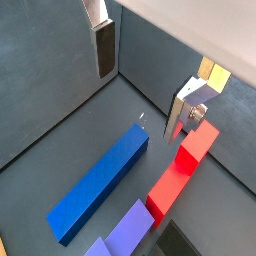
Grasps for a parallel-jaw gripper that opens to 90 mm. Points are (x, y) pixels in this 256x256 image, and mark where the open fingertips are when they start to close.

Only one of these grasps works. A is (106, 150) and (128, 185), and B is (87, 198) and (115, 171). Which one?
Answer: A

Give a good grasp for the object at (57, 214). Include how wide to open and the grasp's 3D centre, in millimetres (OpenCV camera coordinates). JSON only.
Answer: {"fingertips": [[98, 155], [129, 190]], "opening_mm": 82, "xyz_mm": [-23, 61, 298]}

